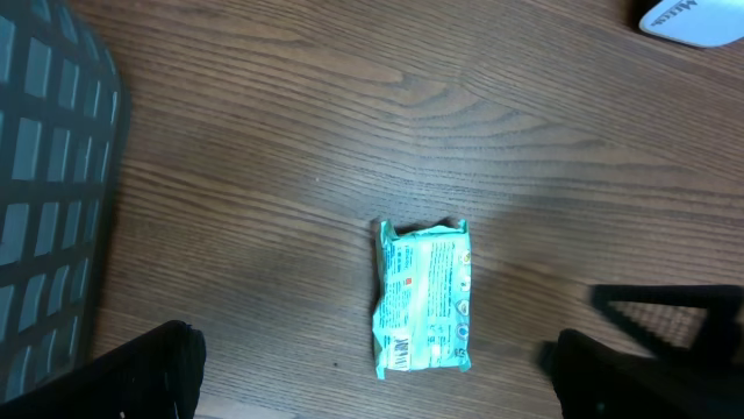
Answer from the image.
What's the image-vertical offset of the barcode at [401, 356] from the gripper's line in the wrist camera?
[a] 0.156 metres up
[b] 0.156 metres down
b
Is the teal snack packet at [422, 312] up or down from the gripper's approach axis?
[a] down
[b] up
a
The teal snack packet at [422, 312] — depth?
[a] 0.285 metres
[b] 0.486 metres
a
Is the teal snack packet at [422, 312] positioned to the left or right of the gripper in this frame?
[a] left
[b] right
b
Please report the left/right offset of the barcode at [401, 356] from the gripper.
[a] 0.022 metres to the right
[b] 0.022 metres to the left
a
